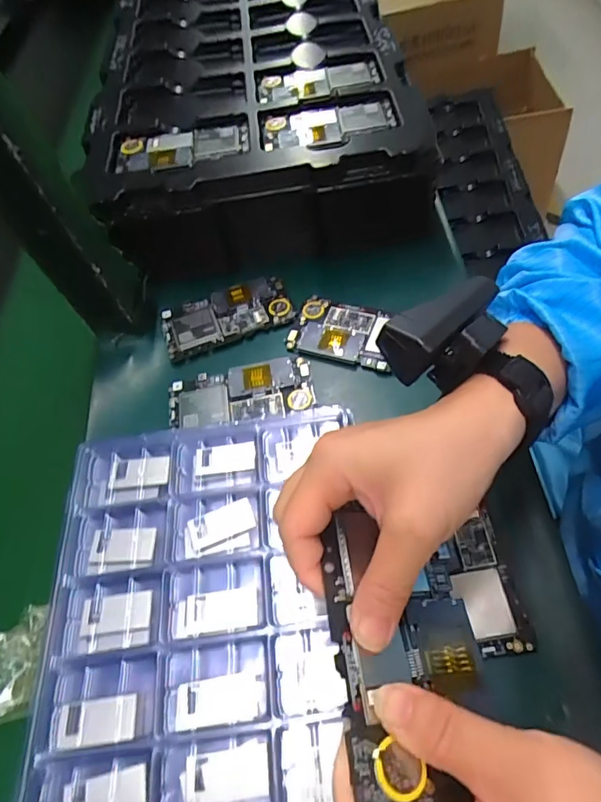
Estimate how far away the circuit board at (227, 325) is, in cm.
46.7
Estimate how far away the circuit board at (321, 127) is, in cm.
45.1
